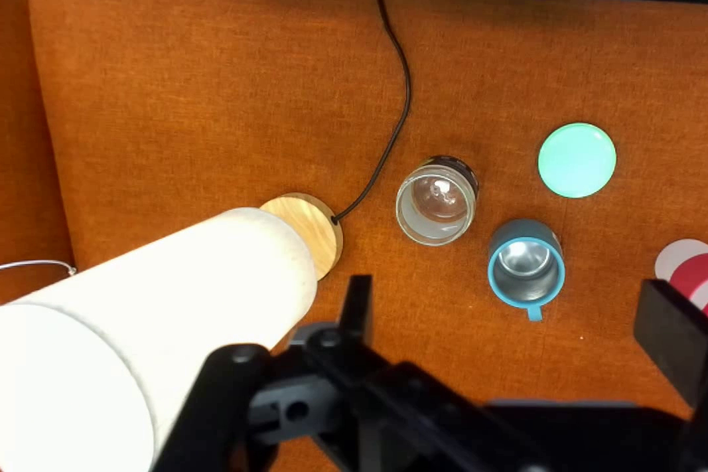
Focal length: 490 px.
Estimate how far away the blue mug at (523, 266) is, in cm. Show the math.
True size ≈ 9.9 cm
Opposite edges: (502, 300), (549, 228)
Apparent size = √((549 - 502)² + (300 - 228)²) = 86 px
Distance = focal length · true size / apparent size = 490 · 9.9 / 86 = 56.4 cm
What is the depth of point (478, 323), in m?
0.66
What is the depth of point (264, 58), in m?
0.62
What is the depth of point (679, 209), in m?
0.56
